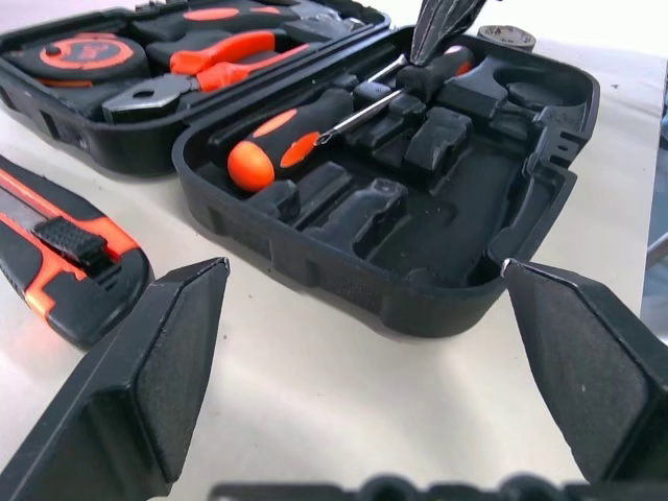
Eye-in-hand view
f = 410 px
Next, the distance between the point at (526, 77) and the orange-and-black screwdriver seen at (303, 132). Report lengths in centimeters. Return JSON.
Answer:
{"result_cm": 17.5}
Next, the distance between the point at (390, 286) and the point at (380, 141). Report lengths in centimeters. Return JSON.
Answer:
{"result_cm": 10.2}
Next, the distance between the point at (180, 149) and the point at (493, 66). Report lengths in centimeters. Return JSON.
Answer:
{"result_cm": 21.1}
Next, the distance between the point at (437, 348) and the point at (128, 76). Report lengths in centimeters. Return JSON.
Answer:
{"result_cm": 20.4}
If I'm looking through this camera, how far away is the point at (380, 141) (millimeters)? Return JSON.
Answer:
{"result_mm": 201}
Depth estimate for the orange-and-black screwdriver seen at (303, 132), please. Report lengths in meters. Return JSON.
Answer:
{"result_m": 0.185}
